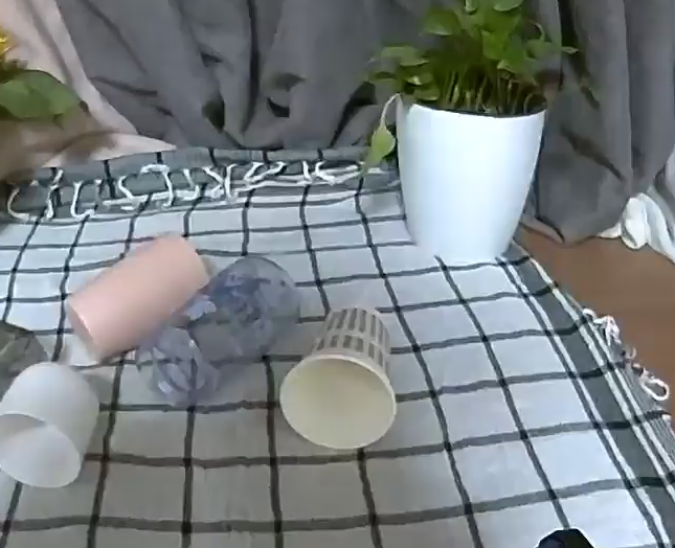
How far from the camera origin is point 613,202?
2.092 feet

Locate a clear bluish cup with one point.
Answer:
(226, 322)

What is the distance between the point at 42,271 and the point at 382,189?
38.5 cm

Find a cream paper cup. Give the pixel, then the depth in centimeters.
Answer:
(341, 377), 40.8 centimeters

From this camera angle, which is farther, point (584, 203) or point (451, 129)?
point (584, 203)

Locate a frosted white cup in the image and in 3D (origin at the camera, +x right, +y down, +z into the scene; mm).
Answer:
(41,420), at (-184, 89, 365)

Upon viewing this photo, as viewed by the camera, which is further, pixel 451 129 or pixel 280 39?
pixel 280 39

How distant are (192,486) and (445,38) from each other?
1.328 ft

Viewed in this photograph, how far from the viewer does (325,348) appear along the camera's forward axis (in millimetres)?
406

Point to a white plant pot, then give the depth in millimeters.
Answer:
[469, 181], 569 millimeters

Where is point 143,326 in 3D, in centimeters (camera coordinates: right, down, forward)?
(-15.1, 4.0, 48.7)

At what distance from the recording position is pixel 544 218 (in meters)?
0.679

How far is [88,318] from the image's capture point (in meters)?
0.462

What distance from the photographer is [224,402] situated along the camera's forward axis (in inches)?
17.96

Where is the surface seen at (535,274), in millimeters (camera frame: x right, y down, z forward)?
(189, -2, 598)

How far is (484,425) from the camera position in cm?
43.9

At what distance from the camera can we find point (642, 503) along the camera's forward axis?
0.376 m

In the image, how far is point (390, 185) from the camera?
2.426 feet

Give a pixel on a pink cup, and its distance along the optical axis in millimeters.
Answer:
[138,297], 482 millimeters

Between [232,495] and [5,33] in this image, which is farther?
[5,33]

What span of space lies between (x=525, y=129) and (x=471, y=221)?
0.103 m

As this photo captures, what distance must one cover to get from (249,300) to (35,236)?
0.350 m
